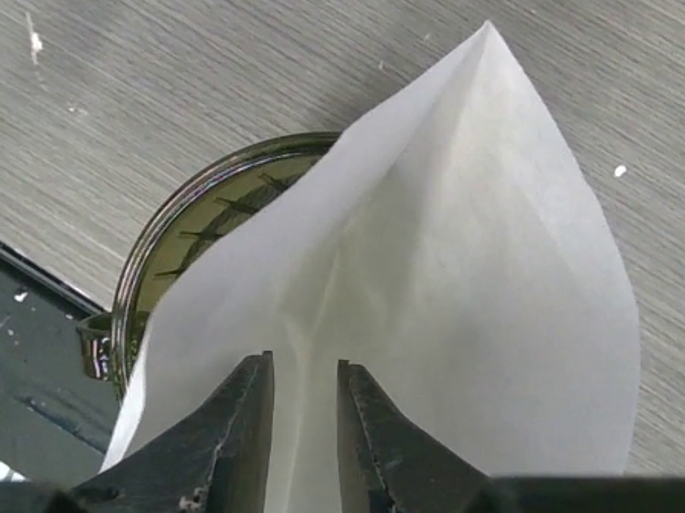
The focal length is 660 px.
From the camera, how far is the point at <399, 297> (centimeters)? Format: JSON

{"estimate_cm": 15.0}

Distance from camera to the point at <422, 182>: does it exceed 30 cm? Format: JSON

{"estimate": false}

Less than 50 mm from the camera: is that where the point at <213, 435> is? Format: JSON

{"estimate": false}

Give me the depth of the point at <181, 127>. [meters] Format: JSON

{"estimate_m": 0.319}

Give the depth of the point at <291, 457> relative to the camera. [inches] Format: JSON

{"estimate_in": 5.9}

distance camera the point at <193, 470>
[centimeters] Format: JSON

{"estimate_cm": 8.1}

